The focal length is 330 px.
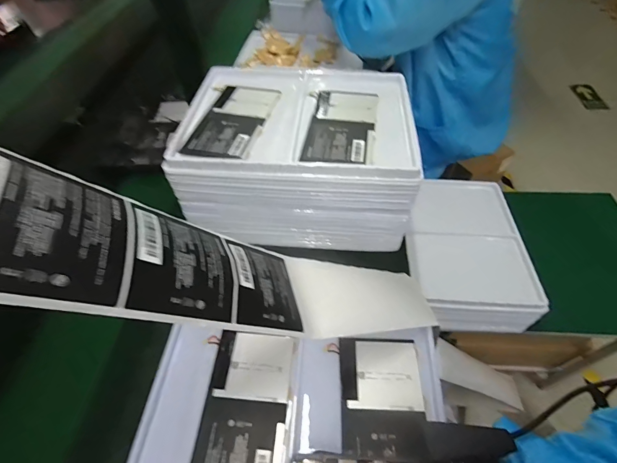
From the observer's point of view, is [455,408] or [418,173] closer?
[418,173]

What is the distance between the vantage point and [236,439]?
0.341 meters

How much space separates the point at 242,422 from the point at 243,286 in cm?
18.2

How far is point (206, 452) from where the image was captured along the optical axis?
33.6 cm

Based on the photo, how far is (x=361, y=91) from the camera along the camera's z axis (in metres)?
0.517

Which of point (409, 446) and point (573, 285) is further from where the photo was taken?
point (573, 285)

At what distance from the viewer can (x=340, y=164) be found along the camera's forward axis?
401 millimetres

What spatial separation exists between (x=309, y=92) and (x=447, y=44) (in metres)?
0.496

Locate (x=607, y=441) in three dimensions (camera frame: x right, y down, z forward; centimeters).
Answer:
(24.6, 17.2, 27.1)

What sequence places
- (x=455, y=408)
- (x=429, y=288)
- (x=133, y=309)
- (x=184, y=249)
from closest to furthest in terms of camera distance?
(x=133, y=309) < (x=184, y=249) < (x=429, y=288) < (x=455, y=408)

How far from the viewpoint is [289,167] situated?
407mm

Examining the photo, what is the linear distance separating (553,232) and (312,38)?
801 millimetres

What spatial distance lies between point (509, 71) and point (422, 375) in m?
0.938

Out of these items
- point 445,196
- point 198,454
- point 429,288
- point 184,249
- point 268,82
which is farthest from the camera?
point 445,196

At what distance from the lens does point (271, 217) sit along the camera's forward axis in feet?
1.580

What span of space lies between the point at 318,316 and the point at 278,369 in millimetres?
105

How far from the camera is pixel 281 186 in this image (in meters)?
0.432

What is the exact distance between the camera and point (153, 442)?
33.9 centimetres

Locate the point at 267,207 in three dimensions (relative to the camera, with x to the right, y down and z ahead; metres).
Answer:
(-0.058, -0.033, 0.462)

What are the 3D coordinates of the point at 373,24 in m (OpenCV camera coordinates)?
(0.131, -0.416, 0.664)

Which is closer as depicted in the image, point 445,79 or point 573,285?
point 573,285

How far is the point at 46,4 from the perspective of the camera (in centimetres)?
151.6

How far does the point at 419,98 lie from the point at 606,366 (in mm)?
1094
